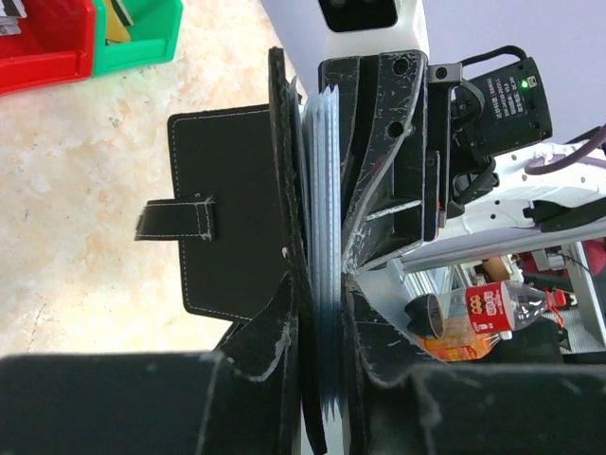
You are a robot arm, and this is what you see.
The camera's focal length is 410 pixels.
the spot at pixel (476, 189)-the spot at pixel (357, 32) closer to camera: The spot at pixel (357, 32).
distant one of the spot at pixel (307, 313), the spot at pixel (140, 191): The spot at pixel (140, 191).
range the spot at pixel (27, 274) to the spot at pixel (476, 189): 0.378 m.
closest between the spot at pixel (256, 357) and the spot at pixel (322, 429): The spot at pixel (256, 357).
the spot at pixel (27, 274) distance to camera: 0.344 m.
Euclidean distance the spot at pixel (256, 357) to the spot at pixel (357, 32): 0.193 m.
